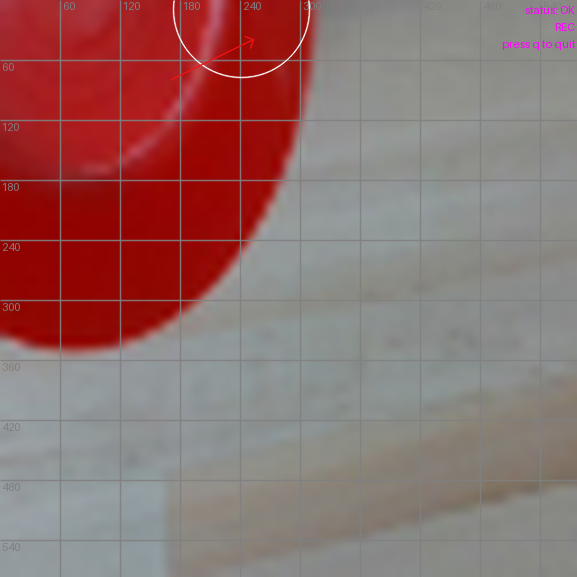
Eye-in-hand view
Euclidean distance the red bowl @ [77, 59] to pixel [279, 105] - 5.9 cm
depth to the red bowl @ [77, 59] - 32.4 cm
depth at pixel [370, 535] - 41.2 cm
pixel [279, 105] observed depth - 31.6 cm
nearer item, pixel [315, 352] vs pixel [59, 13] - pixel [59, 13]
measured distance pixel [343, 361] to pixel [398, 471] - 4.3 cm
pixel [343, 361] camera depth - 38.3 cm
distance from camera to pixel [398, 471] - 40.6 cm
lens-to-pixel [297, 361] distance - 37.8 cm
